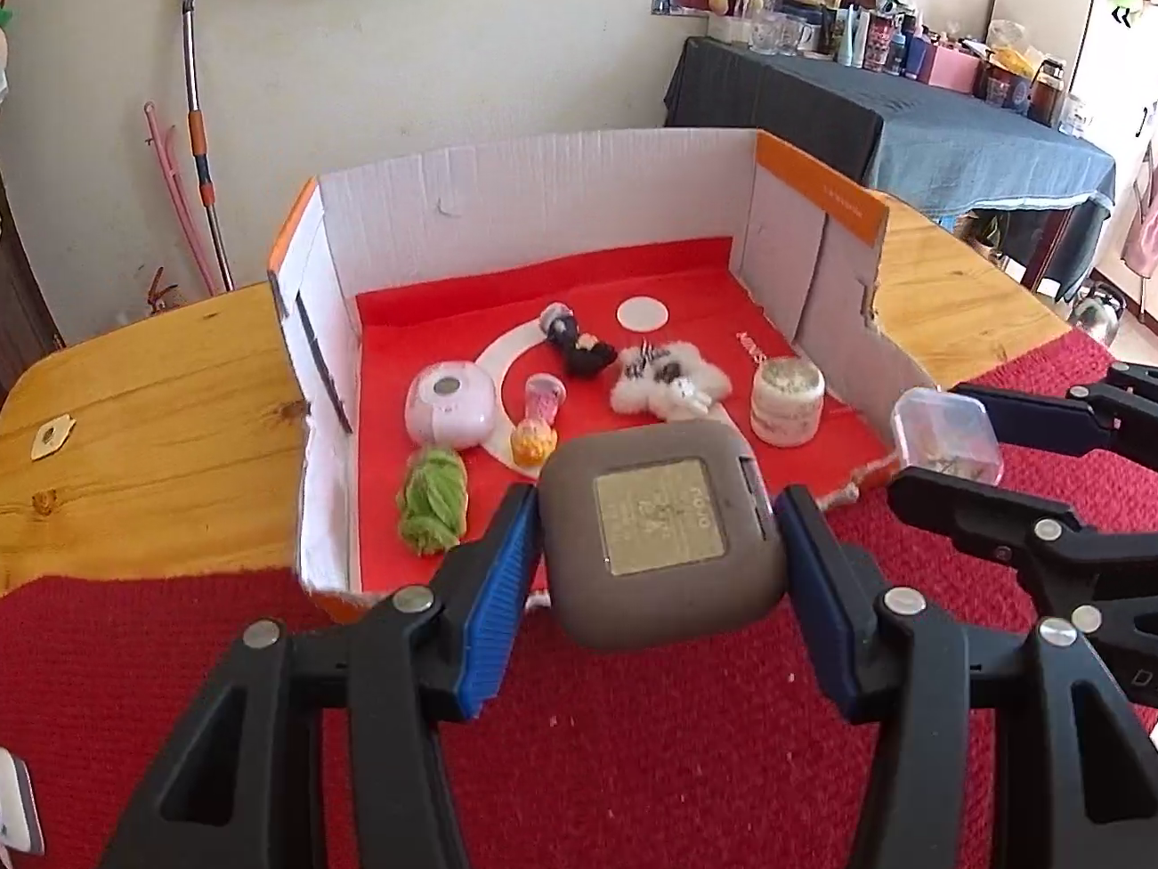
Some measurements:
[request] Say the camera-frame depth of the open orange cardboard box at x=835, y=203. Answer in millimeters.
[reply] 273 mm.
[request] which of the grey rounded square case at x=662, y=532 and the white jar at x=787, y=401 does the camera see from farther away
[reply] The white jar.
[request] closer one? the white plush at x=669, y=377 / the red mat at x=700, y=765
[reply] The red mat.
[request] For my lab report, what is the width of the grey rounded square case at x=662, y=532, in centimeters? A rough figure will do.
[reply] 5 cm.
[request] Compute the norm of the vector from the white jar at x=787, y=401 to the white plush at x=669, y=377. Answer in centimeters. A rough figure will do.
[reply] 7 cm.
